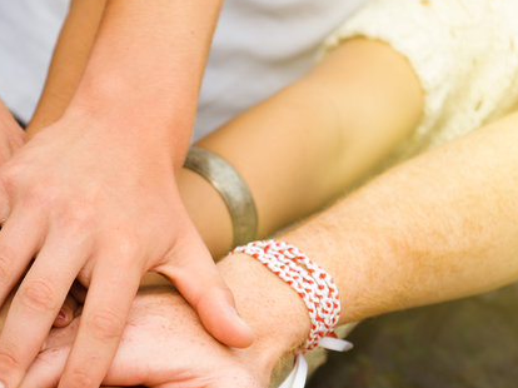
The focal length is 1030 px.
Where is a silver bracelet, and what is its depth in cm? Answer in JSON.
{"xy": [227, 192], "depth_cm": 60.5}
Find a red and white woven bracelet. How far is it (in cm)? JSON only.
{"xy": [304, 287], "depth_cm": 57.6}
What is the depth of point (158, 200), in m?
0.53
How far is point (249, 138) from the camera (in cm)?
62.5
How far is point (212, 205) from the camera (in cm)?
60.5
